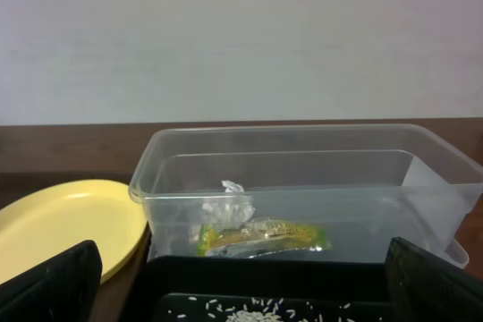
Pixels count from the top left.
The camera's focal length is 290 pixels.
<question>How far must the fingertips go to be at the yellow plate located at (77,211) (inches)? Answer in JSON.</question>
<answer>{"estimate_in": 13.4}</answer>
